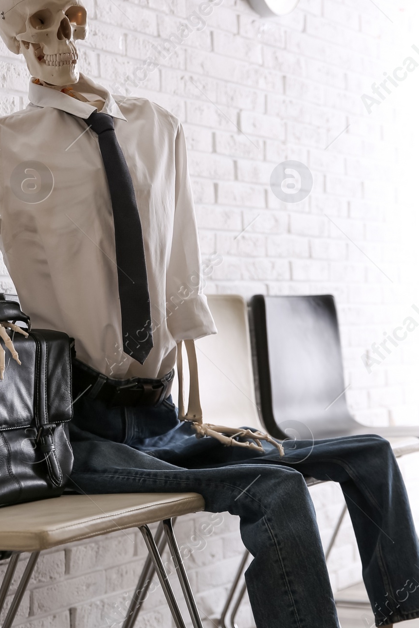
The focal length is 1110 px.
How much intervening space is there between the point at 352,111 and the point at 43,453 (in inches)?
91.5

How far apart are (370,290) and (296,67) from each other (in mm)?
827

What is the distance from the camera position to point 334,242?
358 cm

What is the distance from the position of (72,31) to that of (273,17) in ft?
4.56

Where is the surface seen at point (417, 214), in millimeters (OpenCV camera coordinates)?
(775, -373, 4181)

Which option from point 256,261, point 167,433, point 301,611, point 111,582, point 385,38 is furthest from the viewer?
point 385,38

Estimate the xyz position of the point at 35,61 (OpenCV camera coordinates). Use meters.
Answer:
(-0.32, -0.46, 2.00)

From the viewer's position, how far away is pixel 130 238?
1910 mm

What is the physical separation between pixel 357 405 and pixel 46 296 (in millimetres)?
1867

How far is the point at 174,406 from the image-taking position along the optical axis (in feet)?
6.72

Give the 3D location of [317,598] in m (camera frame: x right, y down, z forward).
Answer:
(0.16, 0.42, 1.65)

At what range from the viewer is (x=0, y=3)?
199cm

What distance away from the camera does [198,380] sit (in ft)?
7.63

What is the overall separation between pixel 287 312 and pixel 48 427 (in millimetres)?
1393

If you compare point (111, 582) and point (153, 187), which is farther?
point (111, 582)

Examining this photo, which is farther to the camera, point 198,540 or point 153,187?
point 198,540

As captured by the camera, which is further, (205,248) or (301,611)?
(205,248)

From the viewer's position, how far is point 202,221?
9.49ft

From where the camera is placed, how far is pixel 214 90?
9.79 feet

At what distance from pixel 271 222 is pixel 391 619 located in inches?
59.7

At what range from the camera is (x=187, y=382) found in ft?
9.02

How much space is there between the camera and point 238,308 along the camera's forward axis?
2769 mm

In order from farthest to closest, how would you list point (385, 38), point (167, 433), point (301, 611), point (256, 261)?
point (385, 38) > point (256, 261) > point (167, 433) > point (301, 611)
